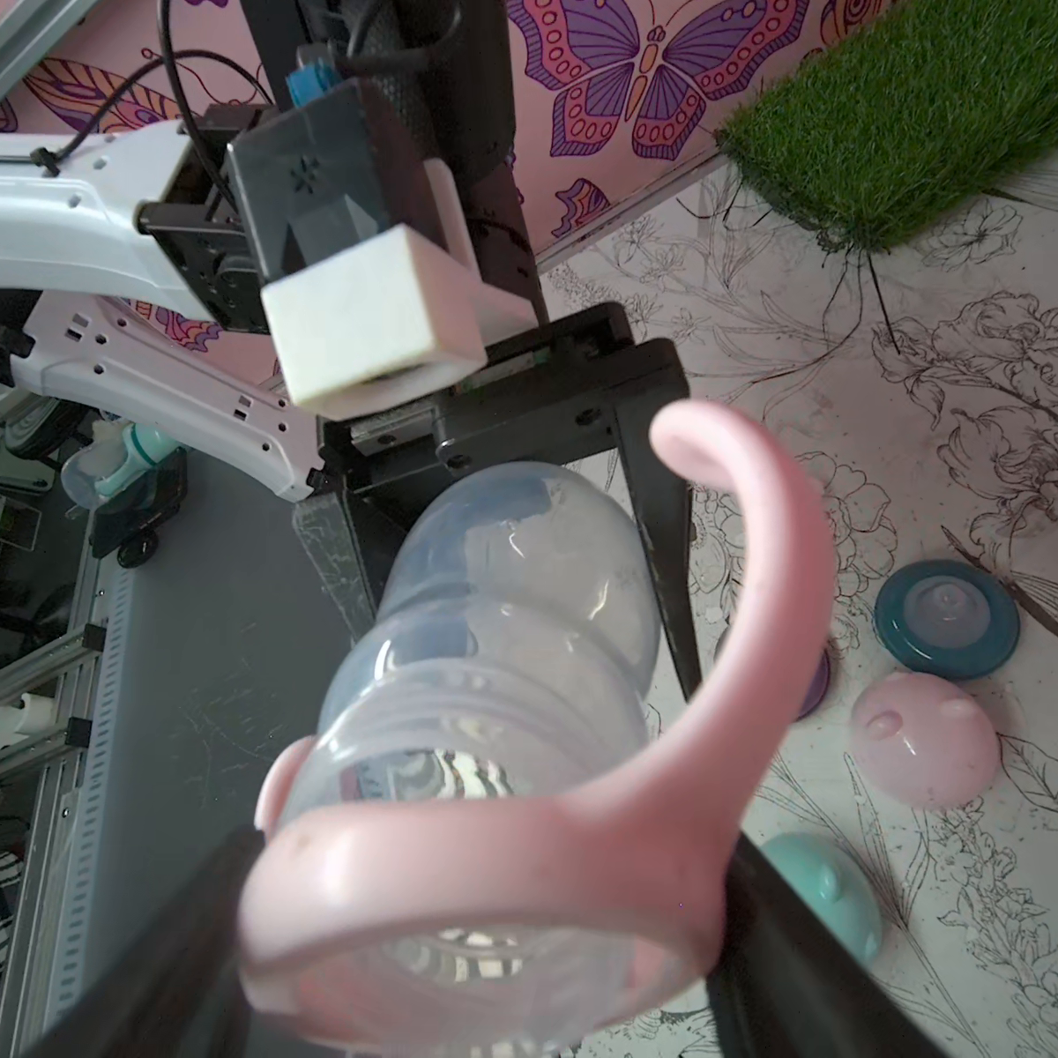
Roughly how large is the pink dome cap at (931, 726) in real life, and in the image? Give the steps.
Actual span ≈ 6.5 cm
Endpoints: (895, 799), (953, 684)
Apparent span = √((953 - 895)² + (799 - 684)²) = 129 px
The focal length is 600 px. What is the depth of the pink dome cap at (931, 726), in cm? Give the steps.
Depth = focal length × actual span / apparent span = 600 × 6.5 / 129 = 30.2 cm
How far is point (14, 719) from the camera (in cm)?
77.8
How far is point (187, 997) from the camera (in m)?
0.07
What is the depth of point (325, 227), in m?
0.10
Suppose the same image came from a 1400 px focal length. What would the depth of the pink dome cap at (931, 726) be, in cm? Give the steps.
Depth = focal length × actual span / apparent span = 1400 × 6.5 / 129 = 70.5 cm
